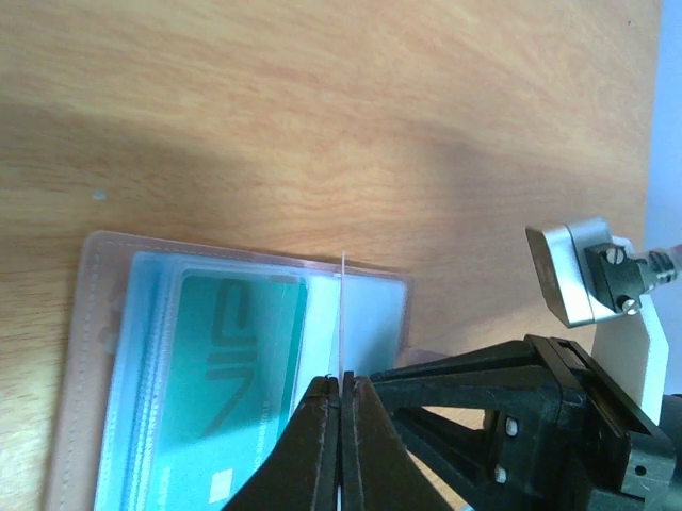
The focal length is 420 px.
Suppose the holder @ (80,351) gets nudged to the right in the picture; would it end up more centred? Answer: yes
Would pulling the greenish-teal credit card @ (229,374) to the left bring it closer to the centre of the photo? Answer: no
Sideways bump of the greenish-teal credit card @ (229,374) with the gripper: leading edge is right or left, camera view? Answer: left
